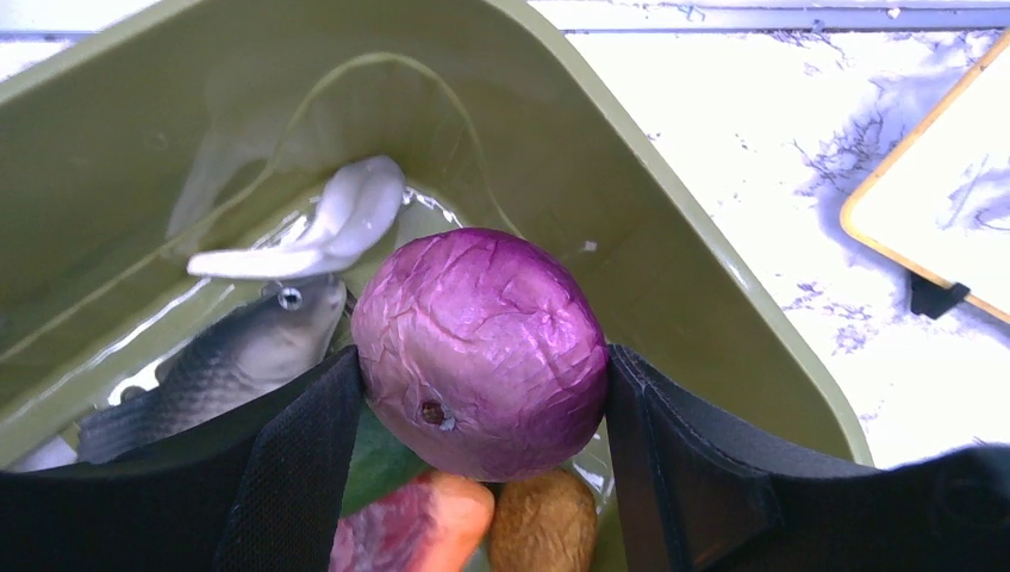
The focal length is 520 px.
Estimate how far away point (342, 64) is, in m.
0.180
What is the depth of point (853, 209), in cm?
35.6
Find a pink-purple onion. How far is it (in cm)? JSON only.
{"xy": [478, 333], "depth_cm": 11.8}
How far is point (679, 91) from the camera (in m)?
0.368
